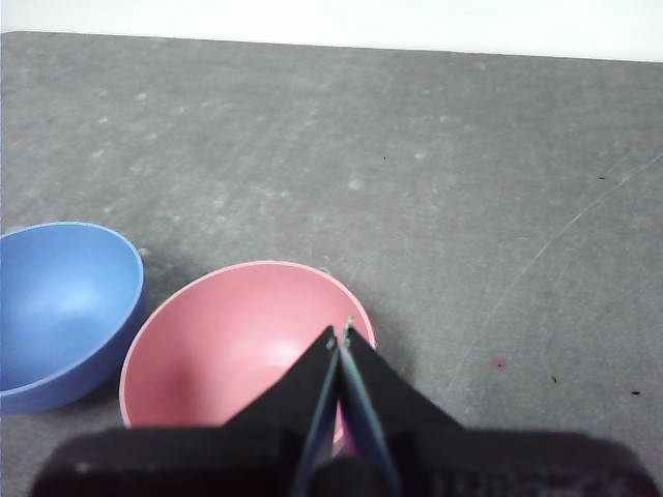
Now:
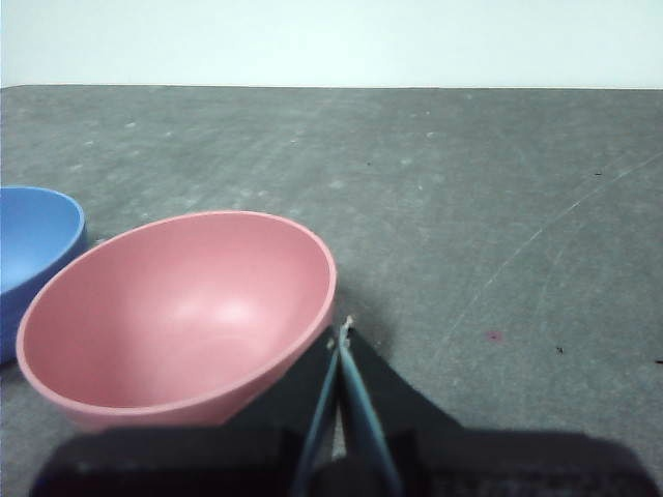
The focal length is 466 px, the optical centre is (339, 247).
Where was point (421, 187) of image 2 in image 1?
[435, 191]
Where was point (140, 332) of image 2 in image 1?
[203, 367]
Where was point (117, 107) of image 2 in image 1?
[122, 69]
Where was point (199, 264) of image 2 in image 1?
[247, 304]
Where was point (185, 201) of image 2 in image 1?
[213, 202]
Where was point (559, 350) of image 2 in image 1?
[554, 380]
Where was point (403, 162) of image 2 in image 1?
[418, 156]
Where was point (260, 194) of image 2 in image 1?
[283, 194]
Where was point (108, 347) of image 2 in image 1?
[180, 386]
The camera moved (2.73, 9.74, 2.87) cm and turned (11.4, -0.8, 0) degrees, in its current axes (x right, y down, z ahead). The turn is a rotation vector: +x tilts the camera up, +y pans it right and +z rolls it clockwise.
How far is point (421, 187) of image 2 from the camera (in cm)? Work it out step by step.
Same point in image 1: (435, 191)
Lens distortion: small
With the camera's turn undone = (435, 191) rotated by (-11.4, 0.8, 0) degrees = (441, 284)
Shift in y = 284 - 187 = 97 px
Pixels from centre = 284 - 247 = 37 px
Depth = (focal length · move down - pixels from centre · move ahead) / shift = (466 · 9.74 - 37 · 2.87) / 97 = (4538.84 - 106.19) / 97 = 4432.65 / 97 = 45.7 cm
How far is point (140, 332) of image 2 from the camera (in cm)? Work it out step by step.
Same point in image 1: (203, 367)
Lens distortion: small
With the camera's turn undone = (203, 367) rotated by (-11.4, 0.8, 0) degrees = (200, 472)
Shift in y = 472 - 332 = 140 px
Pixels from centre = 472 - 247 = 225 px
Depth = (focal length · move down - pixels from centre · move ahead) / shift = (466 · 9.74 - 225 · 2.87) / 140 = (4538.84 - 645.75) / 140 = 3893.09 / 140 = 27.8 cm
